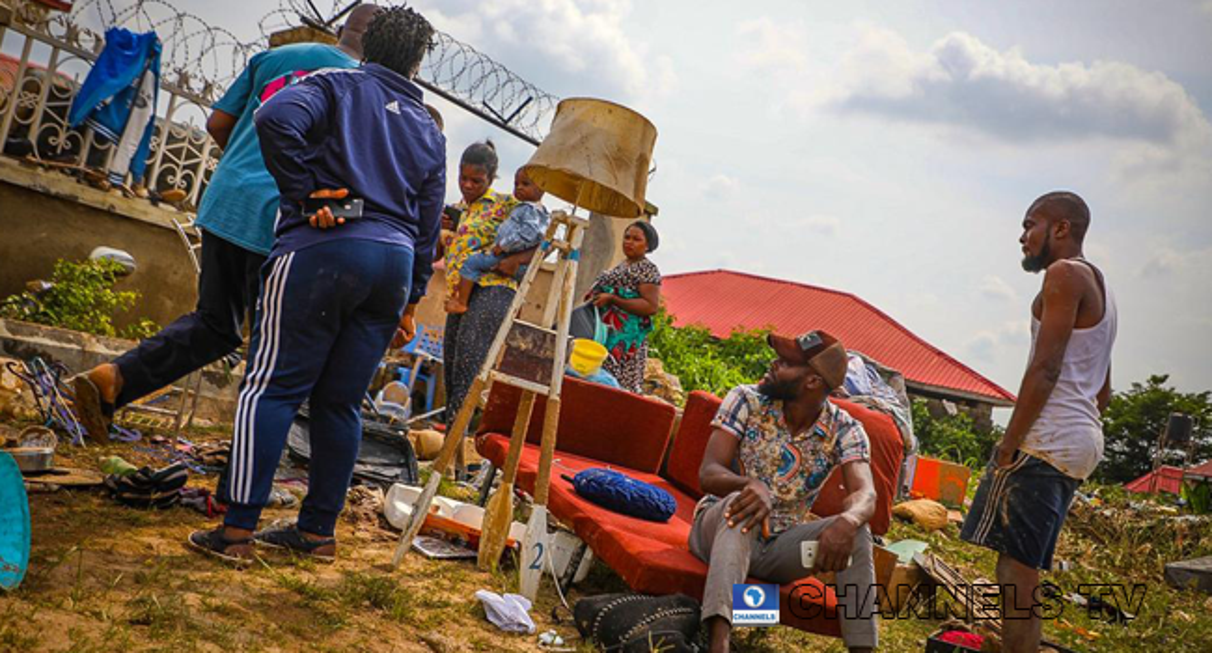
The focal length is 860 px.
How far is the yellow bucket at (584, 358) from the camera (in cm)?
573.4
